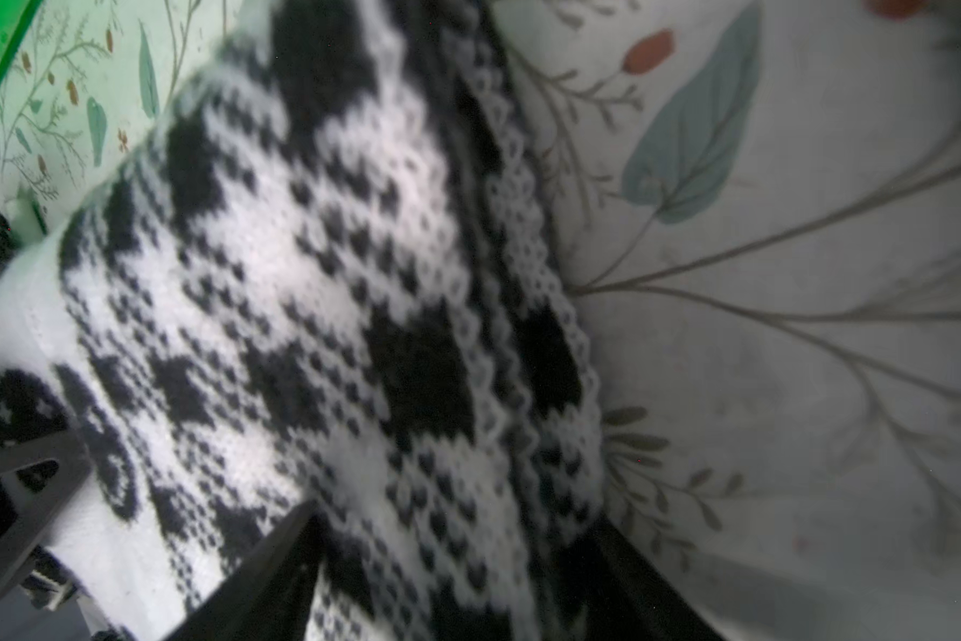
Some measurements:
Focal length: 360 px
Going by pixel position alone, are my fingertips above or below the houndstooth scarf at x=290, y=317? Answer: below
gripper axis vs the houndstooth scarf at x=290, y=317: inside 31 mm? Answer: no
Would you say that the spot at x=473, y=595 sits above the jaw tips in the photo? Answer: no
